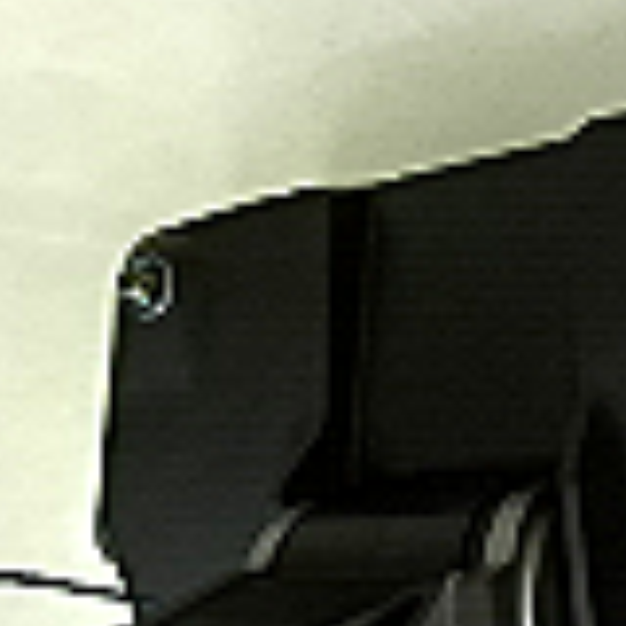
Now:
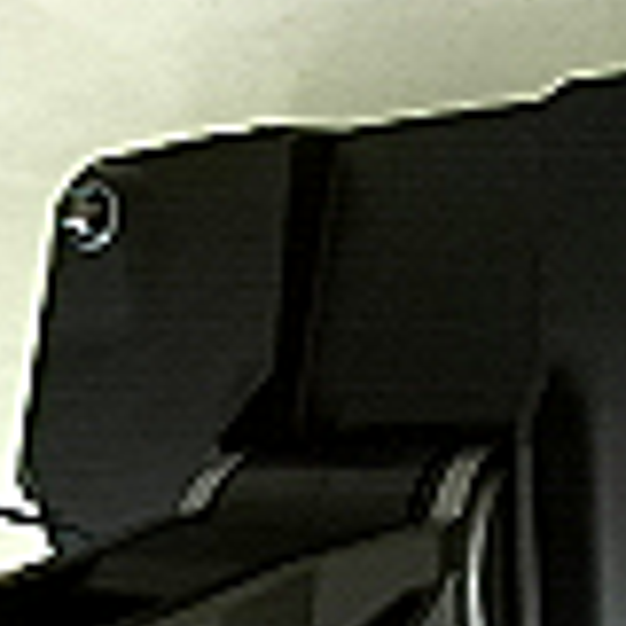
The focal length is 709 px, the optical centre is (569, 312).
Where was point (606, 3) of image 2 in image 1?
[624, 32]
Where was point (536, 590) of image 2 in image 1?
out of view
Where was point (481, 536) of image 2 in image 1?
[531, 579]
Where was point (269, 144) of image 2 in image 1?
[306, 207]
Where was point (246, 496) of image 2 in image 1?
[307, 550]
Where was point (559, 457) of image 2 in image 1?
[605, 494]
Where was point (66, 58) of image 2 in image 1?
[120, 134]
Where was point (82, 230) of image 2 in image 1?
[141, 301]
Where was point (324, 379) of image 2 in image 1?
[374, 427]
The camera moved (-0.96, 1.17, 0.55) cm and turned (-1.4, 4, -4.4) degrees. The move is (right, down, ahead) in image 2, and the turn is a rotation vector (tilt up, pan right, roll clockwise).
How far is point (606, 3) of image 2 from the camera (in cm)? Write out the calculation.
Match in image 1: (624, 32)
Lens distortion: small
Without the rotation = (624, 32) rotated by (1.4, -4, 4.4) degrees = (597, 16)
Parallax in y = 16 - 3 = 13 px
Pixels from centre = 16 - 312 = -296 px
Depth = (focal length * move down - pixels from centre * move ahead) / parallax = (709 * 1.17 - (-296) * 0.55) / 13 = (829.53 - (-162.8)) / 13 = 992.33 / 13 = 76.3 cm
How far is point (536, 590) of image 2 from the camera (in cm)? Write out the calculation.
Match in image 1: out of view, so can't triangulate
Depth ~ 37.3 cm
